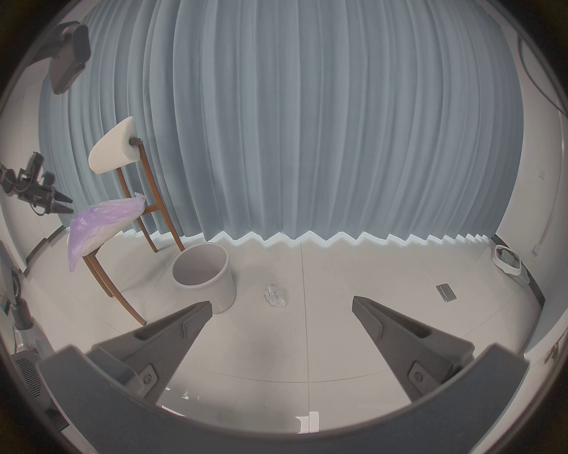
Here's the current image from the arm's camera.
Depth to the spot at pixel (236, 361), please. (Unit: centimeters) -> That's 41.3 cm.
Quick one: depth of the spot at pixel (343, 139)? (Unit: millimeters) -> Maybe 600 mm.
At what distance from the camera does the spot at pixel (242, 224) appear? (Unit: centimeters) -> The depth is 94.0 cm.
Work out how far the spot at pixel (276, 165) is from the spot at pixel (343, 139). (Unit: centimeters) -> approx 34.9 cm
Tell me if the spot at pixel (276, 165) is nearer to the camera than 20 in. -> no
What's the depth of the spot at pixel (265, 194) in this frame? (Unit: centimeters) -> Roughly 78.9 cm from the viewpoint.
